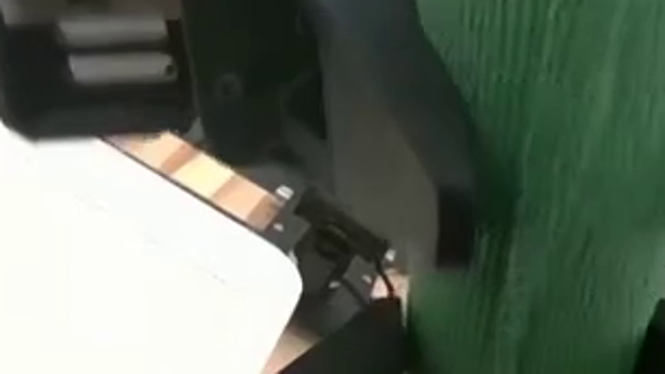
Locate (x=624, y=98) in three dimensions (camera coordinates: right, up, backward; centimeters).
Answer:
(3.0, 0.9, -6.8)

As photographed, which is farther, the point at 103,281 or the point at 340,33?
the point at 103,281

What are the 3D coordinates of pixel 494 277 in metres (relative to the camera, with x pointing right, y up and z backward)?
(0.019, -0.011, -0.081)

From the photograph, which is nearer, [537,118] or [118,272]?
[537,118]

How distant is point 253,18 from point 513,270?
0.211ft

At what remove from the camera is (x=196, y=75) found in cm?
13.1

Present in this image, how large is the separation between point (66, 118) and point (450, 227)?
0.366 ft

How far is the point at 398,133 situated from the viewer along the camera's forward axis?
0.077 metres

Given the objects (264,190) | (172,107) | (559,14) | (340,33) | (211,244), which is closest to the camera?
(559,14)

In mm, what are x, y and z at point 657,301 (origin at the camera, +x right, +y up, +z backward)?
(43, -15, -87)

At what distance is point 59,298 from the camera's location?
36.2 cm

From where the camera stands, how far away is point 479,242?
81 mm

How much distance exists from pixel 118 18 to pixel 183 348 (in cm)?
23.1

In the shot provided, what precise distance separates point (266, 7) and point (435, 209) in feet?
0.195

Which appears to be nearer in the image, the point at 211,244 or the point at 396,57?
the point at 396,57

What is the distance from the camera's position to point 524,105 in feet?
0.230

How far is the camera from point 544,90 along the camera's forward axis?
0.069m

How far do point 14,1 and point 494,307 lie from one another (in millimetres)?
111

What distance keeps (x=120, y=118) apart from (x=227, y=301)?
0.197 m

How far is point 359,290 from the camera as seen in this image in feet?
2.243

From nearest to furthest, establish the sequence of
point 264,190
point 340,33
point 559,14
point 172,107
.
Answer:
point 559,14
point 340,33
point 172,107
point 264,190

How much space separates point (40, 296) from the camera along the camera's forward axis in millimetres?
364

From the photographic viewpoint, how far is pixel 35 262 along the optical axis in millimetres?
361
